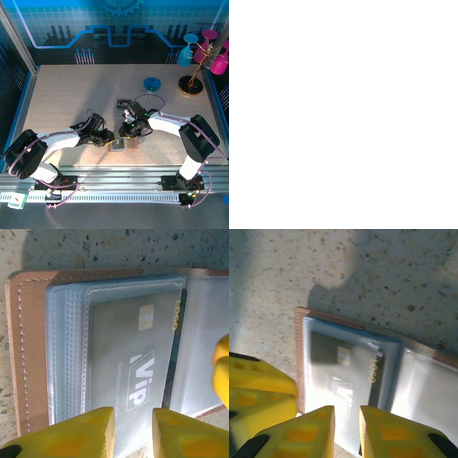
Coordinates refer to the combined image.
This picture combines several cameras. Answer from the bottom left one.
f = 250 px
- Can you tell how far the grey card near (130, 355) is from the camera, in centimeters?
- It's 10.9 cm away.
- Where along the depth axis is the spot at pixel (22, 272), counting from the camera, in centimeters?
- That's 8.2 cm.
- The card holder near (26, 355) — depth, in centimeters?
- Depth: 9.2 cm.
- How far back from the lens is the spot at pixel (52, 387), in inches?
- Depth: 4.0 in.
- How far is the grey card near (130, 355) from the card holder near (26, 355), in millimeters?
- Roughly 42 mm in a straight line.
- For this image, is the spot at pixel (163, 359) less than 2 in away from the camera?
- no
